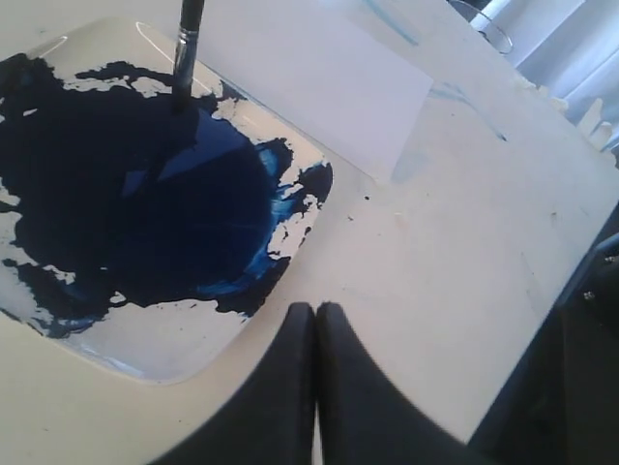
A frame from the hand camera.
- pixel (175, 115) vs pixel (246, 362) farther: pixel (175, 115)
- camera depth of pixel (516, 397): 366 millimetres
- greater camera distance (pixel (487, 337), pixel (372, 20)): pixel (372, 20)
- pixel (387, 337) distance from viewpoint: 349 millimetres
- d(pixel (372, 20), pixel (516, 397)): 455 millimetres
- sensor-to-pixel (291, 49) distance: 495 millimetres
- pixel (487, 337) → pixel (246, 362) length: 207 millimetres
